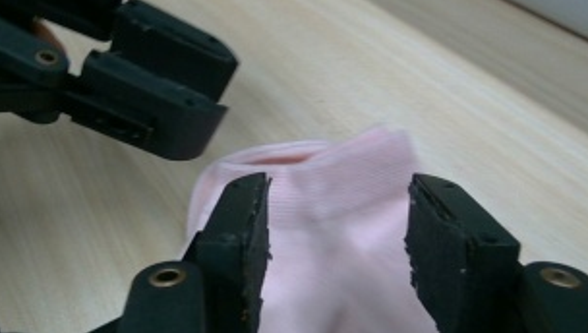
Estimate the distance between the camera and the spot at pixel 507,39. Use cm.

18.9 centimeters

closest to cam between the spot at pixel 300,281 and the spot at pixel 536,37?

the spot at pixel 300,281

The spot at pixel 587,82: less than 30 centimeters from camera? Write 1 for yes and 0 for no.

1

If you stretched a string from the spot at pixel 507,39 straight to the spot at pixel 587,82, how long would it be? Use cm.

3.8 centimeters

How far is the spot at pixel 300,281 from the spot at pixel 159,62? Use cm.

8.6 centimeters

